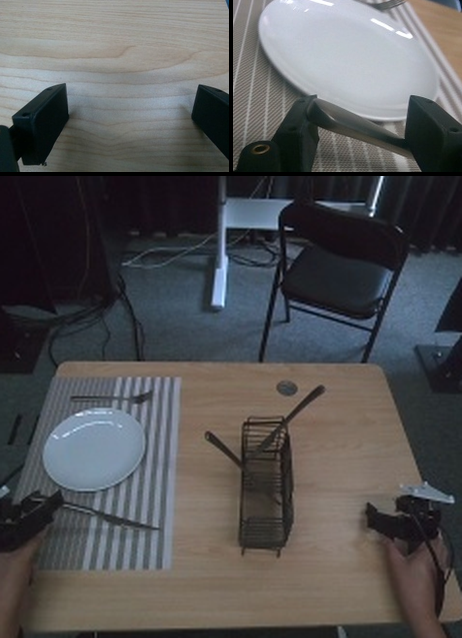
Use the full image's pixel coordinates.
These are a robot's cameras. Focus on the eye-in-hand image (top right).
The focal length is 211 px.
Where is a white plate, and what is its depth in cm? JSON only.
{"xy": [347, 52], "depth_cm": 23.6}
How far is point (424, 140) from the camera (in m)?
0.089
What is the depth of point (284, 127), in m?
0.077
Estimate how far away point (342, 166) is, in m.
0.154
